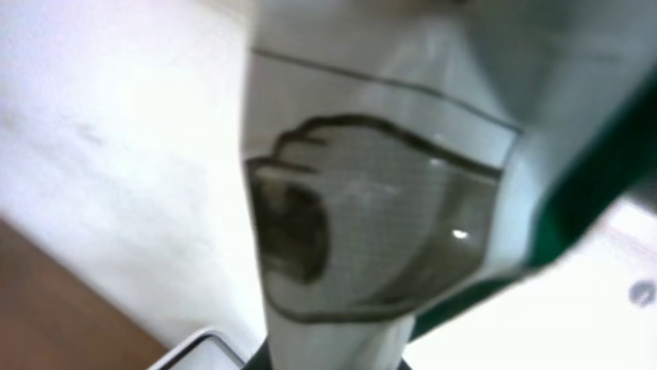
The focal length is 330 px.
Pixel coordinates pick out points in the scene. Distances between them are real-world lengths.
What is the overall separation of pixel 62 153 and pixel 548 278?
21.30 inches

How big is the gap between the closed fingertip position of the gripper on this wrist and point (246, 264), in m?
0.281

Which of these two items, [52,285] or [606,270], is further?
[52,285]

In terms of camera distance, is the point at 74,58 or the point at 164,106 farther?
the point at 74,58

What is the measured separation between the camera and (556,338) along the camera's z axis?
0.280 meters

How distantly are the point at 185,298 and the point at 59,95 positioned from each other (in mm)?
286

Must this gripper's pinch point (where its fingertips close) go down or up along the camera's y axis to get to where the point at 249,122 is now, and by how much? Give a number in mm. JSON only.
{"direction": "up", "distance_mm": 95}

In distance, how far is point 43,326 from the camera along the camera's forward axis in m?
0.340

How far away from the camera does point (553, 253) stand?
0.895ft

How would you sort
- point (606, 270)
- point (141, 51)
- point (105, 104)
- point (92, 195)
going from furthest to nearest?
point (92, 195) > point (105, 104) > point (141, 51) > point (606, 270)

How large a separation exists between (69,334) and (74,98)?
10.38 inches

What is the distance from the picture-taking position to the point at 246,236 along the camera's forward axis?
1.155 feet

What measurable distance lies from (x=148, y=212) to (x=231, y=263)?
0.387 ft

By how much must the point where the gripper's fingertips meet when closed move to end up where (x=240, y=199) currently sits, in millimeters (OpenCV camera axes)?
(-88, -18, 253)

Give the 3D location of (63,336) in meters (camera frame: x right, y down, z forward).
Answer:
(-0.270, 0.157, 0.340)

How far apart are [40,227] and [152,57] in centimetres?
28.9

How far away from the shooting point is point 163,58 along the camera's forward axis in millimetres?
345

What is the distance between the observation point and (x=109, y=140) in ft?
1.261

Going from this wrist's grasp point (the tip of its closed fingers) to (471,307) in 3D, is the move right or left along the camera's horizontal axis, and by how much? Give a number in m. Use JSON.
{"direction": "right", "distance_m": 0.130}

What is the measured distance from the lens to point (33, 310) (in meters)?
0.348

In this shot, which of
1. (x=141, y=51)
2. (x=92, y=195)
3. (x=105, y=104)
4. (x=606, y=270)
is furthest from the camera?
(x=92, y=195)

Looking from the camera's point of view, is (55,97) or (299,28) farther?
(55,97)

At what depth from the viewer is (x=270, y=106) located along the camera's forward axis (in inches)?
12.55

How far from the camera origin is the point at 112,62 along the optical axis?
365 mm

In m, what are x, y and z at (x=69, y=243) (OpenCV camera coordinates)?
(-0.333, 0.077, 0.428)

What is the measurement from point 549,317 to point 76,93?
541 millimetres

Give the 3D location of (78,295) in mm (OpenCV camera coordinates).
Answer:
(-290, 131, 387)
